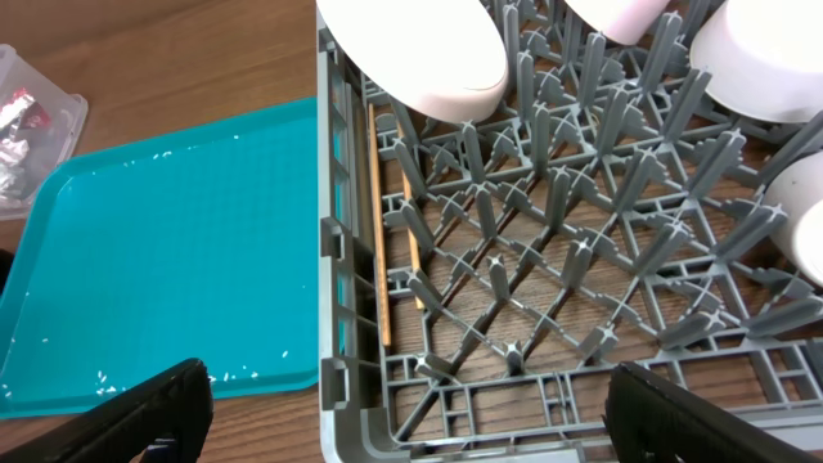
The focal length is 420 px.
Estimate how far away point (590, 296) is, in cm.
31.0
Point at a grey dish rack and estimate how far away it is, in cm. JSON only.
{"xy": [607, 142], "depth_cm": 33.2}
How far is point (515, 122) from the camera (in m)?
0.382
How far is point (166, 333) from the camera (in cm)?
40.8
